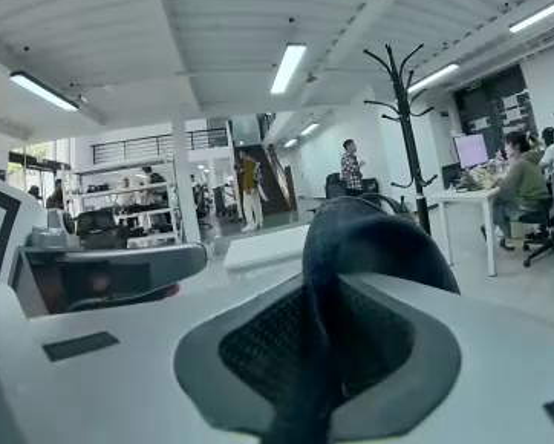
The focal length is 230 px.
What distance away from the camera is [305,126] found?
4644mm

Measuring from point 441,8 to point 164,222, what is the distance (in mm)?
5475

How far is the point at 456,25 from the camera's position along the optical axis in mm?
1757

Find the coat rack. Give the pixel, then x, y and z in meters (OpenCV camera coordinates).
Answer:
(406, 124), at (0.597, -0.434, 0.892)

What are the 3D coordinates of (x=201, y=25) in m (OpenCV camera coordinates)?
(-0.913, -1.968, 1.867)

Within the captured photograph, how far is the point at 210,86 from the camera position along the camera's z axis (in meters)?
3.42

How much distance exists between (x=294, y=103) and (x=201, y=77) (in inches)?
77.50

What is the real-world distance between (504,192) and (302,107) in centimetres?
384.4

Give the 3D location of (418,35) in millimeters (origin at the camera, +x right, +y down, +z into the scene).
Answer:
(1932, -2545, 2132)

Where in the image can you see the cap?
(355,238)

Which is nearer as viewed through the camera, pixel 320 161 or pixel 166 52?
pixel 166 52

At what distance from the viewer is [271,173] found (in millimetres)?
5351

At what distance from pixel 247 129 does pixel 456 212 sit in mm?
4694

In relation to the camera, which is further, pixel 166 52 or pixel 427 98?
pixel 427 98

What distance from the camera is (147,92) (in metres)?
3.22

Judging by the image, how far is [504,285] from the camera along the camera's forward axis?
1.39 metres

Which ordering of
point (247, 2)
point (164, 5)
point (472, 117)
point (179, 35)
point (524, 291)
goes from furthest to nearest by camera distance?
1. point (472, 117)
2. point (179, 35)
3. point (247, 2)
4. point (164, 5)
5. point (524, 291)

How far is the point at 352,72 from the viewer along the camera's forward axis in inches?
117.47

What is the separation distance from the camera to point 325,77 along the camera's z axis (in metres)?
3.06
